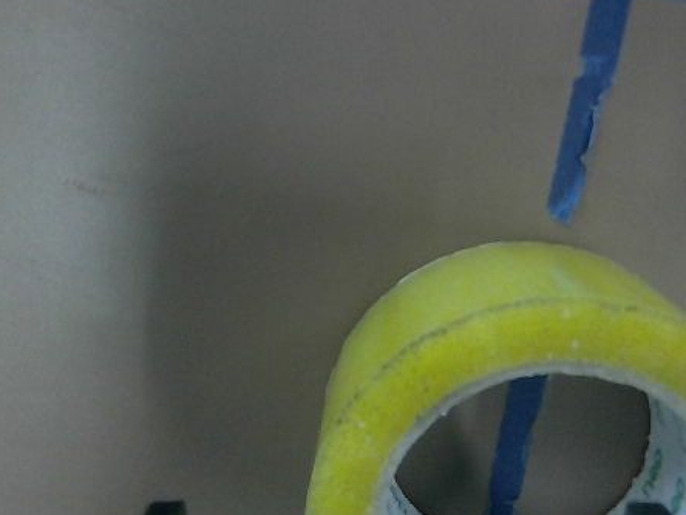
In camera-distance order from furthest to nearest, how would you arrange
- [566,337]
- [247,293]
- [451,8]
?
[247,293] → [451,8] → [566,337]

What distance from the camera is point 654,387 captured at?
0.153 meters

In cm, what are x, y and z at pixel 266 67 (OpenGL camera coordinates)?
(-2.0, 5.0, -18.8)

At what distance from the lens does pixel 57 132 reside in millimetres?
195

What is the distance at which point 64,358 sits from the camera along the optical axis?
0.689 ft

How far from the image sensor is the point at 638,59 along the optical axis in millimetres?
183

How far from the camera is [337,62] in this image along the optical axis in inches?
7.35

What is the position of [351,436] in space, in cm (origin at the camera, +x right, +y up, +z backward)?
(0.2, -3.9, -15.5)

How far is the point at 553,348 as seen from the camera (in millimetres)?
151

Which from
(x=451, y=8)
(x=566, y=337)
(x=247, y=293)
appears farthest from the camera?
(x=247, y=293)

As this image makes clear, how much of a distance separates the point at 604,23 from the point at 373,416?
11.4 cm

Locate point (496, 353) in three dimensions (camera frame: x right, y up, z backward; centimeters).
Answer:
(3.2, -2.0, -15.1)

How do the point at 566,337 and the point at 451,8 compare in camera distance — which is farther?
the point at 451,8

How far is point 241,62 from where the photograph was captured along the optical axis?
0.616 feet

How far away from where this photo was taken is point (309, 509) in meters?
0.161

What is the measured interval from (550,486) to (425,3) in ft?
0.465

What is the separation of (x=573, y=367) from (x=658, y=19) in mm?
93

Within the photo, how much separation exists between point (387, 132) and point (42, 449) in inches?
5.52

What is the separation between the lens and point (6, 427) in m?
0.216

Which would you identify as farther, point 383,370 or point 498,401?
point 498,401

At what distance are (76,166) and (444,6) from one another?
0.107 metres

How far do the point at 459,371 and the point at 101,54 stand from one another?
0.123m
